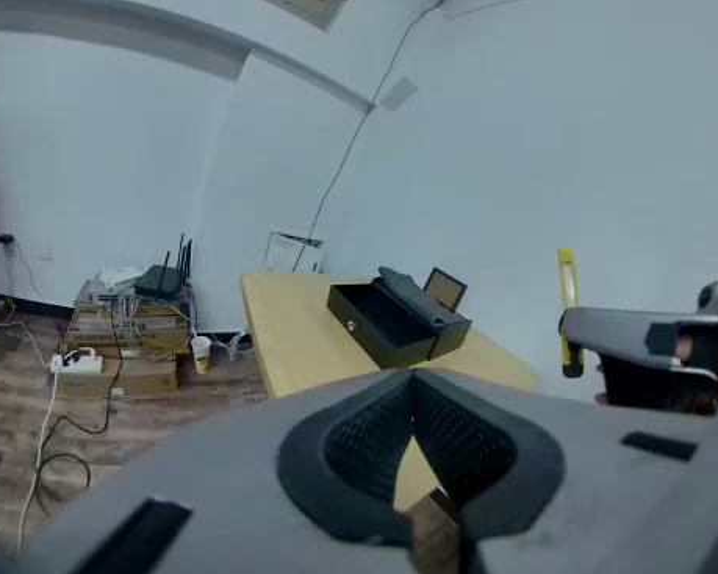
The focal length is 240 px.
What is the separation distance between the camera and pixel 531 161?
527 mm

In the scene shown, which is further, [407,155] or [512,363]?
[407,155]

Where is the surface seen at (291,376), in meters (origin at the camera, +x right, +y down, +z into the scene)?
(-0.101, 0.132, 0.351)

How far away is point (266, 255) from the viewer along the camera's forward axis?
122.1 cm

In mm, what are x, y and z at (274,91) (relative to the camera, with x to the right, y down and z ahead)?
(-414, -832, 826)

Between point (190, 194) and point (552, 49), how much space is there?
156.8cm

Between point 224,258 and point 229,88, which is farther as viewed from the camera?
point 224,258

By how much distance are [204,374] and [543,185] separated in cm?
154.8

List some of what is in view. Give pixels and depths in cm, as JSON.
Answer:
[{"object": "box", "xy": [398, 318], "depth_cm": 56.2}]

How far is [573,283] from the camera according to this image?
0.132 m

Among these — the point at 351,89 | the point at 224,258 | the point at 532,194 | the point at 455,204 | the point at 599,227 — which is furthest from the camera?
the point at 224,258

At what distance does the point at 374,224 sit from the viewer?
110.4 centimetres

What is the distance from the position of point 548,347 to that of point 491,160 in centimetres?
62.6

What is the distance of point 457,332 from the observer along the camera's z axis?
51.6 cm

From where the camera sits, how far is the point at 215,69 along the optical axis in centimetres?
71.4

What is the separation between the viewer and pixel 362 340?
0.471 meters

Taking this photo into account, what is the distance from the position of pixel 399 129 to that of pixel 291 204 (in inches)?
25.82

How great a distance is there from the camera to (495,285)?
2.148ft
